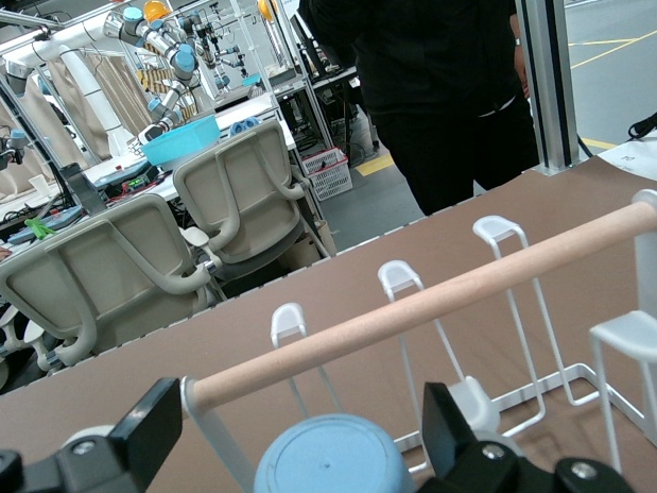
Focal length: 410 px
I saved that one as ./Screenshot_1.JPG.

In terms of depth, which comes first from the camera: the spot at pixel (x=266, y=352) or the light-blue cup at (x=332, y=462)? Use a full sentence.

Out of the spot at pixel (x=266, y=352) and the light-blue cup at (x=332, y=462), closest to the camera is the light-blue cup at (x=332, y=462).

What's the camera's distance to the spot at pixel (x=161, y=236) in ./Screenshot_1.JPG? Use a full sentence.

In camera coordinates, the spot at pixel (x=161, y=236) in ./Screenshot_1.JPG has a depth of 43.8 inches.

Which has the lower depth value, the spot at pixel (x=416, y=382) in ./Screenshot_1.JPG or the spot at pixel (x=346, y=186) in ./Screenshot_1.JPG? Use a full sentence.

Between the spot at pixel (x=416, y=382) in ./Screenshot_1.JPG and the spot at pixel (x=346, y=186) in ./Screenshot_1.JPG, the one closer to the camera is the spot at pixel (x=416, y=382) in ./Screenshot_1.JPG.

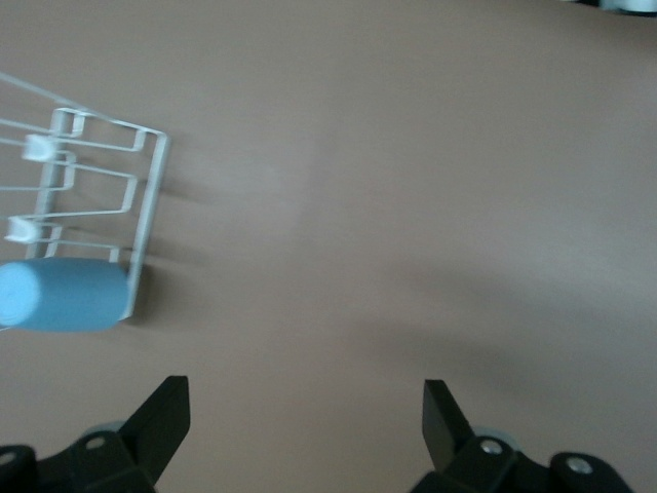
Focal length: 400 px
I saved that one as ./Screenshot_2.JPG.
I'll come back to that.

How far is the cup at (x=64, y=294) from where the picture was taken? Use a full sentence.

The camera depth at the cup at (x=64, y=294) is 13.6 inches.

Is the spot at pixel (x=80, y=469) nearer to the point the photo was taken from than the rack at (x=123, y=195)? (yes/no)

yes

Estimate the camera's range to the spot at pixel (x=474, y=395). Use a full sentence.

In camera coordinates, the spot at pixel (x=474, y=395) has a depth of 17.8 inches.

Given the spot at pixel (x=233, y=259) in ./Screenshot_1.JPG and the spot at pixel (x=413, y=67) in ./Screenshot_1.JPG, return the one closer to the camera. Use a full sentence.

Of the spot at pixel (x=233, y=259) in ./Screenshot_1.JPG and the spot at pixel (x=413, y=67) in ./Screenshot_1.JPG, the camera is closer to the spot at pixel (x=413, y=67) in ./Screenshot_1.JPG.

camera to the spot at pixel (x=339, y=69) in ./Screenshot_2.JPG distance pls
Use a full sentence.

As far as I can tell, the spot at pixel (x=339, y=69) in ./Screenshot_2.JPG is 17.4 inches from the camera.

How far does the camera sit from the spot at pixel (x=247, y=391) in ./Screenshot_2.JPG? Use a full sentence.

As far as I can tell, the spot at pixel (x=247, y=391) in ./Screenshot_2.JPG is 18.6 inches from the camera.

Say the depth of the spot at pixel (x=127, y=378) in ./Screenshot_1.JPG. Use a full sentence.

The camera is separated from the spot at pixel (x=127, y=378) in ./Screenshot_1.JPG by 20.9 inches.

